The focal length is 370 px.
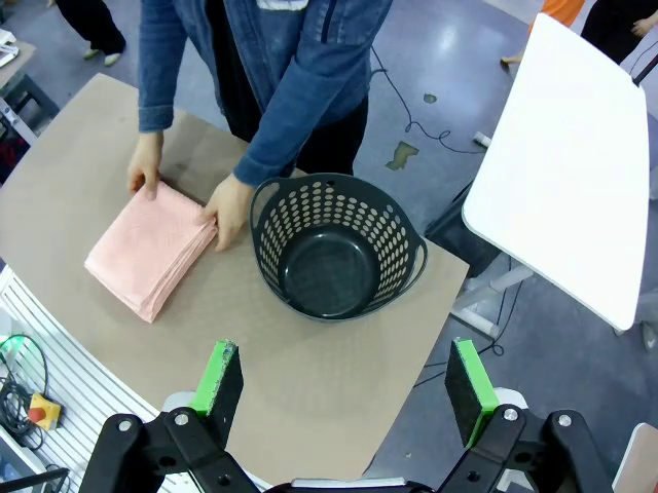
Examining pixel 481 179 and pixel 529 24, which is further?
pixel 529 24

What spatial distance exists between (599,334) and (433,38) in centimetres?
218.7

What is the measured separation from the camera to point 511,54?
2.300 metres

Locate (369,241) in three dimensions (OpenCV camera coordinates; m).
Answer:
(0.078, -0.022, 0.737)

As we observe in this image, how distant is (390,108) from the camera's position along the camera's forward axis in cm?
199.1

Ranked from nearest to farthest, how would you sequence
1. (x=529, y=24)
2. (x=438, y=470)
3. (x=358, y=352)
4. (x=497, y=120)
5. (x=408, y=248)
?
1. (x=408, y=248)
2. (x=358, y=352)
3. (x=438, y=470)
4. (x=497, y=120)
5. (x=529, y=24)

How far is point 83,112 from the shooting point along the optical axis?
849 millimetres

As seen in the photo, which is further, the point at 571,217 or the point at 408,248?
the point at 571,217

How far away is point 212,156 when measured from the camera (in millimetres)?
820

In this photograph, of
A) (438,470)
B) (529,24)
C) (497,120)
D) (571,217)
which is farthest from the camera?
(529,24)

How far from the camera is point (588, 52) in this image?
1.130m

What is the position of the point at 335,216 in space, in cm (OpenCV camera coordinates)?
(1.0, -7.0, 70.8)

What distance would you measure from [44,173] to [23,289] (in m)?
0.349

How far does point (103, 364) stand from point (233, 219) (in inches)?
16.46

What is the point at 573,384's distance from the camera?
1541 mm

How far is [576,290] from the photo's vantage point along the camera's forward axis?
0.782 meters

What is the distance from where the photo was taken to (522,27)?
2.474m

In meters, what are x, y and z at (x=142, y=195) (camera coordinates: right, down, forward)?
(-0.402, -0.122, 0.719)

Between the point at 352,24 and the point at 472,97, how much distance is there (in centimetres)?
194.3

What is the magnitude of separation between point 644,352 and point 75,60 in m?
4.341

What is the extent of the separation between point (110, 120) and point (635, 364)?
2711 mm

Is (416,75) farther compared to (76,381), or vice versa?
(416,75)

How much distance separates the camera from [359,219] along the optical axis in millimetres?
698
